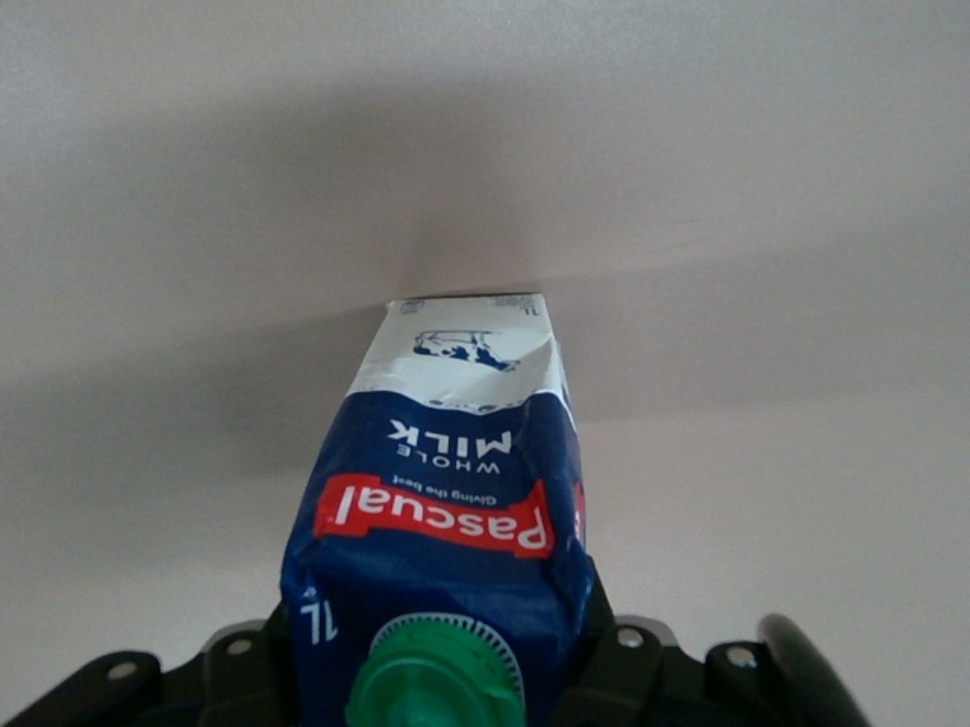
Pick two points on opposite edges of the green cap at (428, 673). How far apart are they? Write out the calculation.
True size: about 2.7 cm
Edges: (359, 673), (508, 673)
Apparent size = 508 - 359 = 149 px
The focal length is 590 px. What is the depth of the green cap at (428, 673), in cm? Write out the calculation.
Depth = focal length * true size / apparent size = 590 * 2.7 / 149 = 10.7 cm
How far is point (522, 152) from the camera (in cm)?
24.6
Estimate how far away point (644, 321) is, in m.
0.283
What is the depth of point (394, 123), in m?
0.240
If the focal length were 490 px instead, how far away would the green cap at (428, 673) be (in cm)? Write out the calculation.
Depth = focal length * true size / apparent size = 490 * 2.7 / 149 = 8.9 cm
